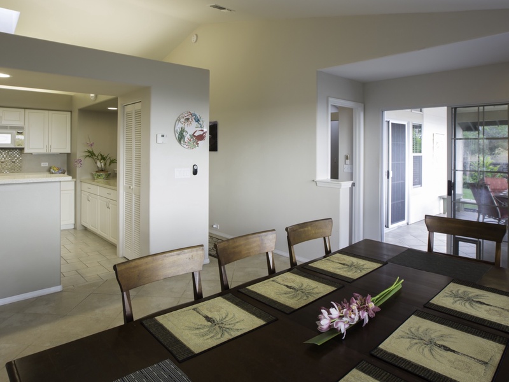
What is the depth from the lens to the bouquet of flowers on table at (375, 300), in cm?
118.1
